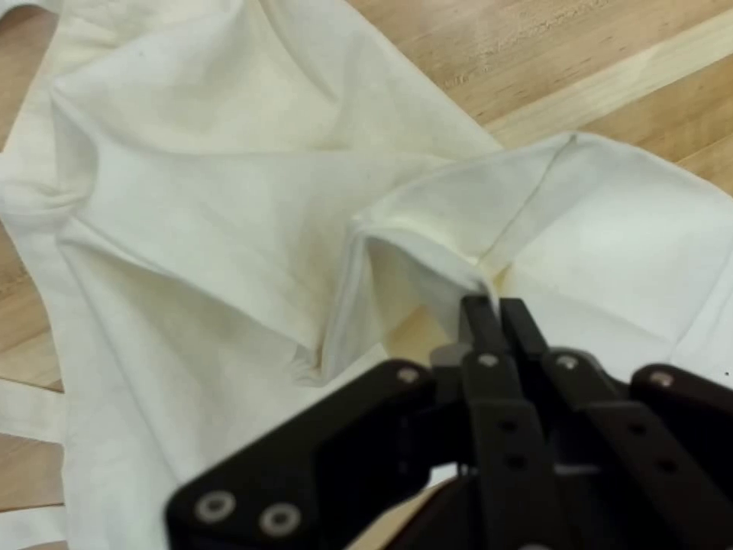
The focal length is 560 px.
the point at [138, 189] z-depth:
24.2 centimeters
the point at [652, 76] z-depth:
32.0 centimeters
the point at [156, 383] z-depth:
27.9 centimeters
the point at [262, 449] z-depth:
9.6 centimeters
